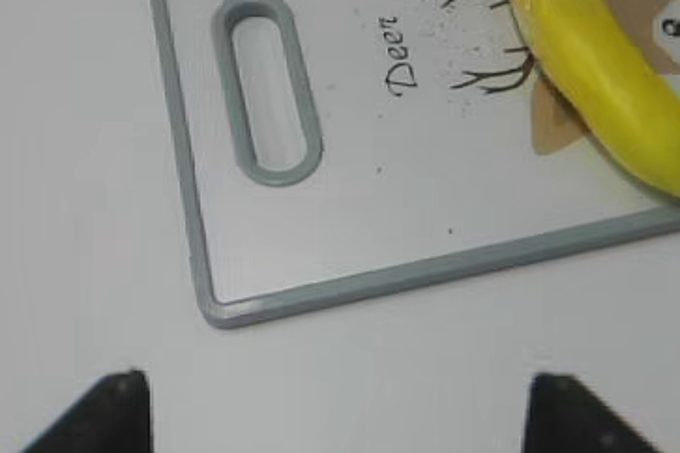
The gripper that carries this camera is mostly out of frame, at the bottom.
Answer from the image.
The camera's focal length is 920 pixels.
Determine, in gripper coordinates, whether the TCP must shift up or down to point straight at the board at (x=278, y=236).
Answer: For pointing at the board at (x=278, y=236), the required vertical shift in the gripper's frame is down.
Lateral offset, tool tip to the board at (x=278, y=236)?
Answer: 2.2cm left to line up with the board at (x=278, y=236).
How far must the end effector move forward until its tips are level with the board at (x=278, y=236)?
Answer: Looks like 27.0cm.
